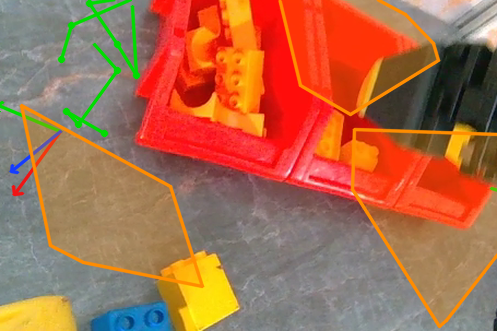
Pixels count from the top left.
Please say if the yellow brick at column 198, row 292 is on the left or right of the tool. left
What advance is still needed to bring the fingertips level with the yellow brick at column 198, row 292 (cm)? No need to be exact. 13
